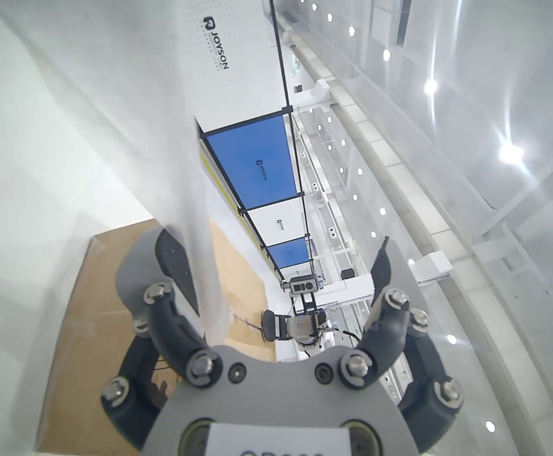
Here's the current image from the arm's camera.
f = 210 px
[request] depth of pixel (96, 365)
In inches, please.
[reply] 6.9 inches
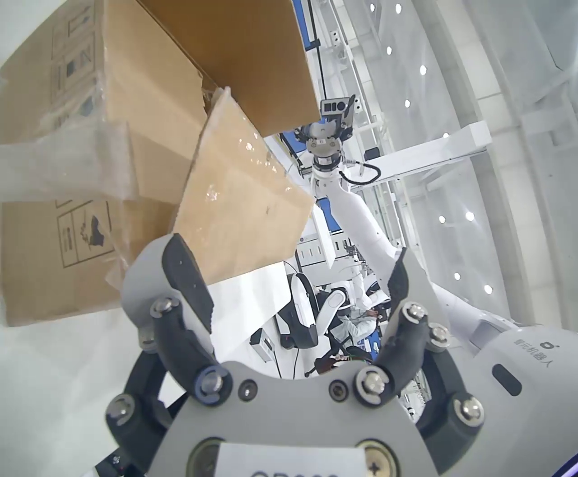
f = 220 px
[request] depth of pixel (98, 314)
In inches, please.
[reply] 8.6 inches
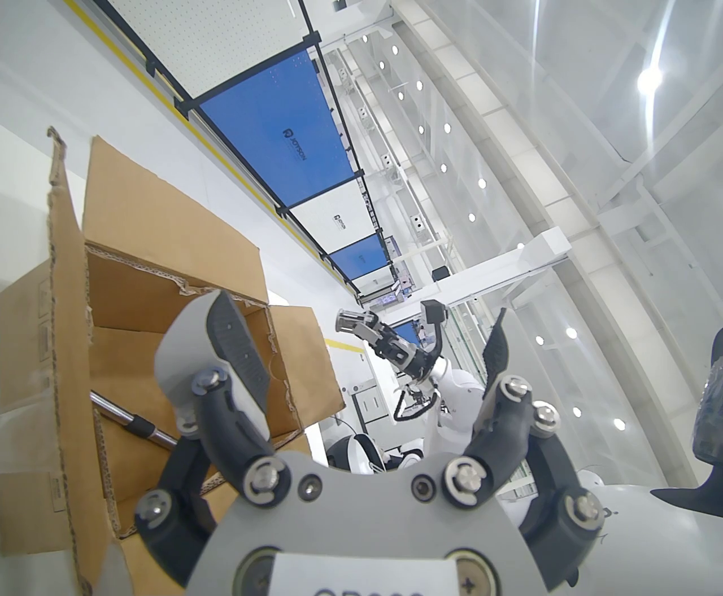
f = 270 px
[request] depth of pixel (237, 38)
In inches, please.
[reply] 65.6 inches
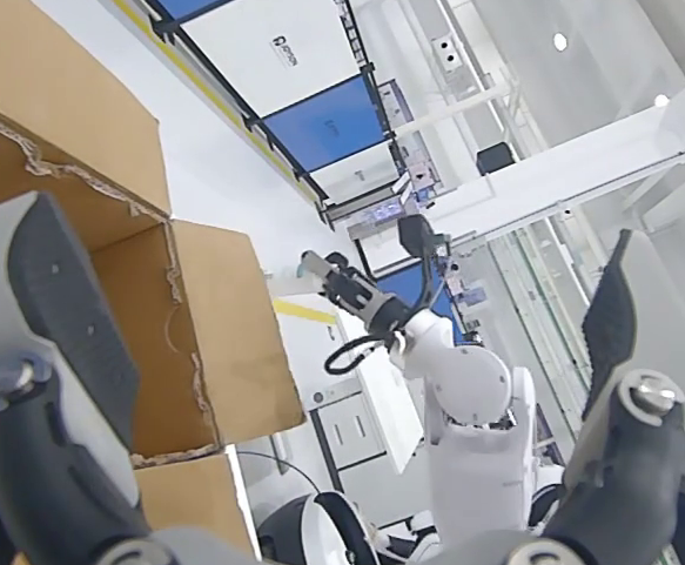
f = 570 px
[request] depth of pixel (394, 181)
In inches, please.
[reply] 232.0 inches
